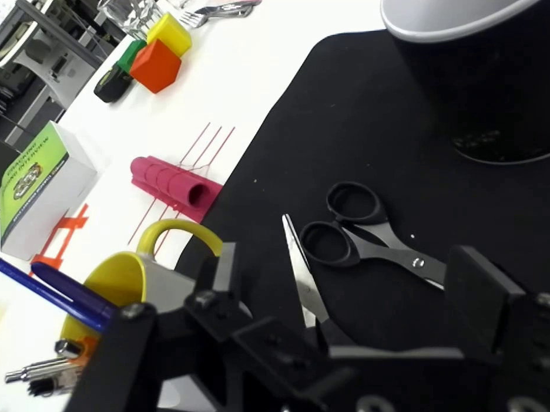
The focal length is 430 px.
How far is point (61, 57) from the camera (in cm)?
209.5
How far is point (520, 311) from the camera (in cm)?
11.3
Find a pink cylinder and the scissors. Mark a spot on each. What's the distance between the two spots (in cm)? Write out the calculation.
Pink cylinder: pixel (171, 179), depth ≈ 42.5 cm
Scissors: pixel (352, 195), depth ≈ 29.8 cm
Difference across the image ≈ 15.6 cm
Depth difference = 42.5 - 29.8 = 12.7 cm
Straight-line distance = √(difference across the image² + depth difference²) = √(15.6² + 12.7²) = 20.1 cm
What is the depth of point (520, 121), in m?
0.210
